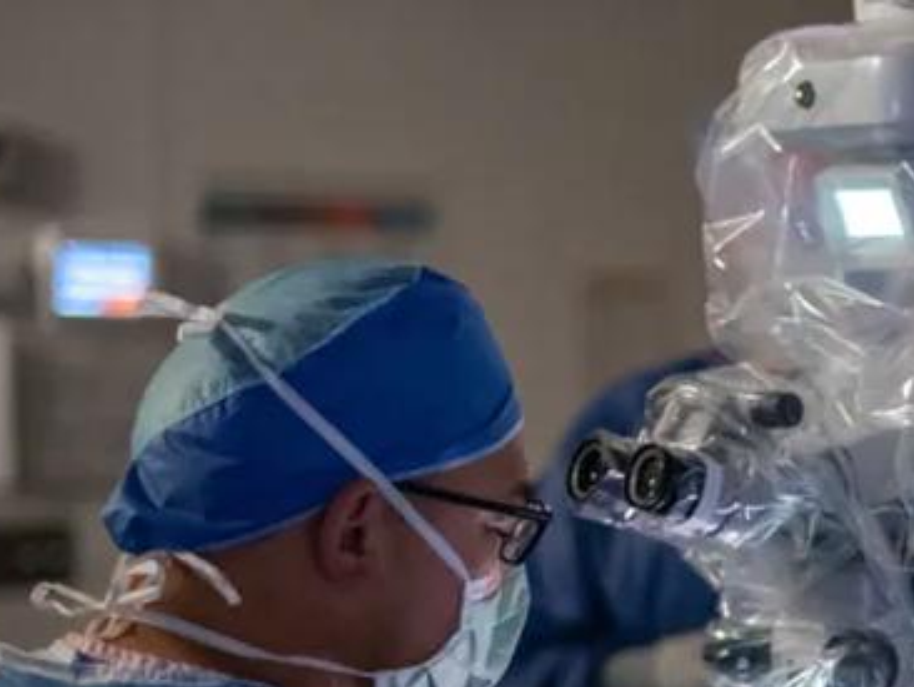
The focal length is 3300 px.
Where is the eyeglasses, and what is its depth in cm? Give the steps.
Location: (518, 515)
Endpoints: (398, 483), (540, 535)
Apparent size = √((540 - 398)² + (535 - 483)²) = 151 px
True size ≈ 8.7 cm
Distance = focal length × true size / apparent size = 3300 × 8.7 / 151 = 190.1 cm
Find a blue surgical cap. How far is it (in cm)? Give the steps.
Location: (343, 370)
Endpoints: (103, 510), (483, 321)
Apparent size = √((483 - 103)² + (510 - 321)²) = 424 px
True size ≈ 23.4 cm
Distance = focal length × true size / apparent size = 3300 × 23.4 / 424 = 182.1 cm
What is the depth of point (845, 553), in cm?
194.7
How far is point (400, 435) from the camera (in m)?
1.824
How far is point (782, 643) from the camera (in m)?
1.984
